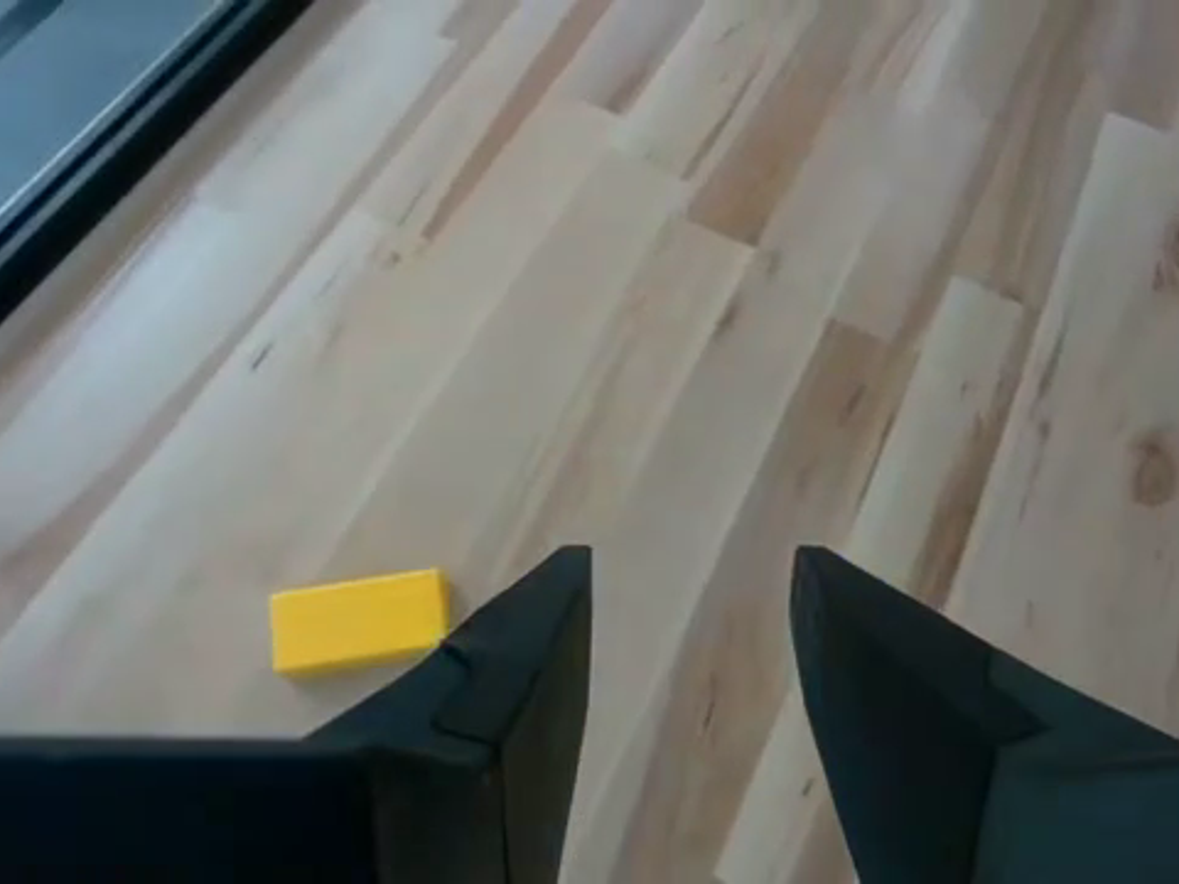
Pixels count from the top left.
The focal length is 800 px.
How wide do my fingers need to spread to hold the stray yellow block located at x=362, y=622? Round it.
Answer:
around 0.03 metres
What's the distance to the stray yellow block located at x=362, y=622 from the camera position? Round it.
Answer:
around 0.29 metres
